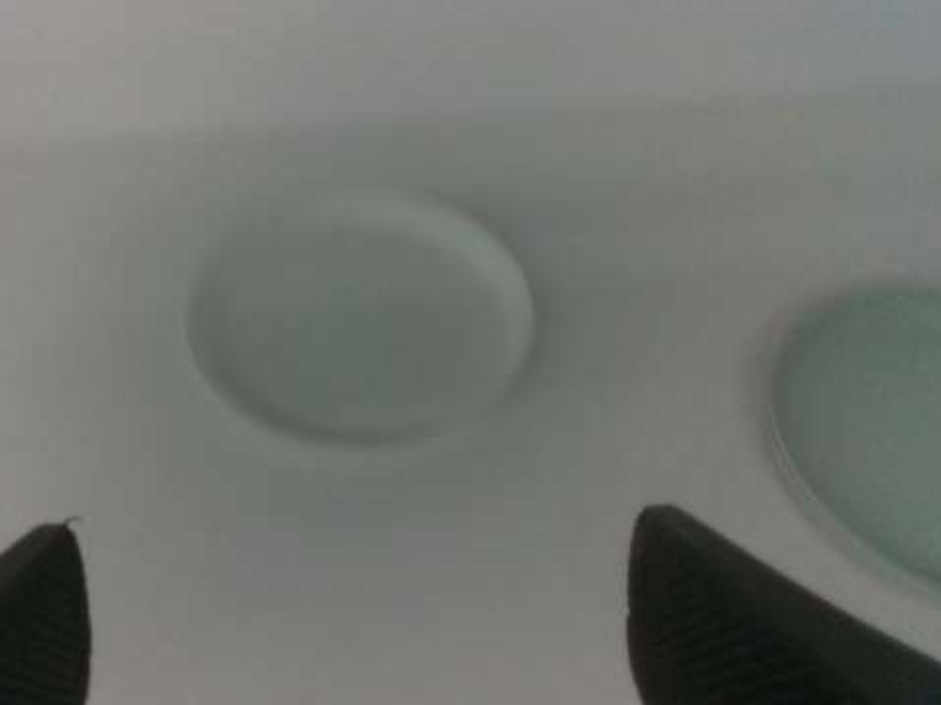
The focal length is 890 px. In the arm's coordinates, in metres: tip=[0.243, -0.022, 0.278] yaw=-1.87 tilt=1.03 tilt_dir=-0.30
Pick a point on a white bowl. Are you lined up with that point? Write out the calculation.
White bowl: at (363, 312)
Spot straight below the gripper: below the picture
Gap right in the picture ≈ 0.010 m
Gap up in the picture ≈ 0.263 m
Picture right, in the arm's axes = (cos(yaw), sin(yaw)) = (cos(-1.87), sin(-1.87)) = (-0.295, -0.956)
Picture up, in the arm's axes = (-sin(yaw), cos(yaw)) = (0.956, -0.295)
Move = gap right · picture right + gap up · picture up = 0.010 · (-0.295, -0.956) + 0.263 · (0.956, -0.295) = (0.248, -0.087) m
Goal = tip + move = (0.243, -0.022) + (0.248, -0.087) = (0.491, -0.109) m
Length of the move = √(0.248² + (-0.087)²) = 0.263 m
Lined up (within 0.02 m)? 0.263 ≥ 0.02, so no
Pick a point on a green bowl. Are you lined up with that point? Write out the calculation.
Green bowl: at (880, 440)
Spot straight below the gripper: below the picture
Gap right in the picture ≈ 0.251 m
Gap up in the picture ≈ 0.166 m
Picture right, in the arm's axes = (cos(yaw), sin(yaw)) = (cos(-1.87), sin(-1.87)) = (-0.295, -0.956)
Picture up, in the arm's axes = (-sin(yaw), cos(yaw)) = (0.956, -0.295)
Move = gap right · picture right + gap up · picture up = 0.251 · (-0.295, -0.956) + 0.166 · (0.956, -0.295) = (0.085, -0.289) m
Goal = tip + move = (0.243, -0.022) + (0.085, -0.289) = (0.328, -0.311) m
Length of the move = √(0.085² + (-0.289)²) = 0.301 m
Lined up (within 0.02 m)? 0.301 ≥ 0.02, so no
